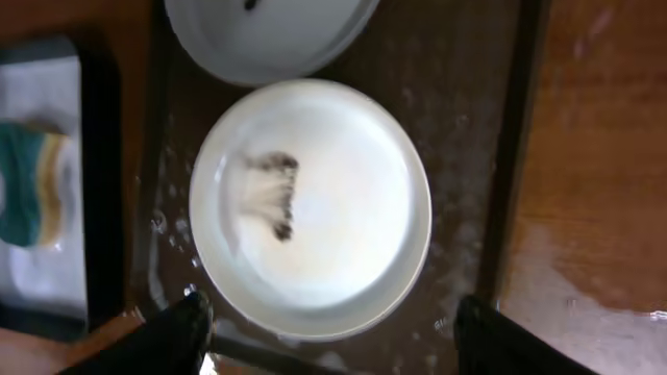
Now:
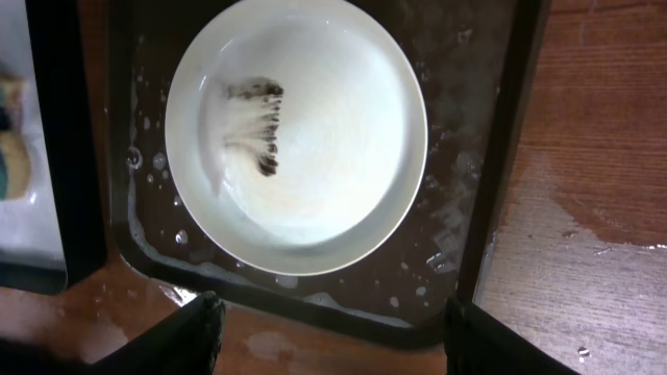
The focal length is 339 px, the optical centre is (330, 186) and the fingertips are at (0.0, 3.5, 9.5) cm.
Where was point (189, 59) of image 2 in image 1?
[214, 136]
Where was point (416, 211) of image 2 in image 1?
[423, 276]
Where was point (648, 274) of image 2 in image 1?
[652, 341]
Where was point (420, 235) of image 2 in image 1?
[428, 302]
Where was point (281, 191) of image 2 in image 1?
[295, 255]
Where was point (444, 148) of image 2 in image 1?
[447, 218]
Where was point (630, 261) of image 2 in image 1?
[633, 329]
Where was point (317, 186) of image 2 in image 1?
[329, 252]
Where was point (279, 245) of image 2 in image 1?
[292, 307]
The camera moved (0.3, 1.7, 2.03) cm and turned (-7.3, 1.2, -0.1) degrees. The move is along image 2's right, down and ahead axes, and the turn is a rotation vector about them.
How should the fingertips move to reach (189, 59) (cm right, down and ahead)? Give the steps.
Match in image 1: (214, 136)
Lens distortion: small
Without the rotation = (214, 136) rotated by (7.3, -1.2, 0.1) degrees = (203, 90)
Shift in y = 90 − 59 = 31 px
Pixels from centre = 90 − 186 = -96 px
Depth = (focal length × move down − pixels from centre × move ahead) / shift = (339 × 1.7 − (-96) × 2.03) / 31 = (576.3 − (-194.88)) / 31 = 771.18 / 31 = 24.9 cm
Right of the camera ≈ -10.5 cm
Down from the camera ≈ -9.4 cm
From the fingertips = (right, down, depth) − fingertips = (-10.5, -9.4, 24.9) − (0.0, 3.5, 9.5) = (-10.5, -12.9, 15.4) cm
Between the fingers? no
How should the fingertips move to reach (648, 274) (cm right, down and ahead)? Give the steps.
Match in image 1: (652, 341)
Lens distortion: small, but there's too little parallax to triangulate reliably
Estimated depth ≈ 19.6 cm
Right of the camera ≈ 18.6 cm
Down from the camera ≈ 5.2 cm
From the fingertips = (right, down, depth) − fingertips = (18.6, 5.2, 19.6) − (0.0, 3.5, 9.5) = (18.6, 1.7, 10.1) cm
Between the fingers? no
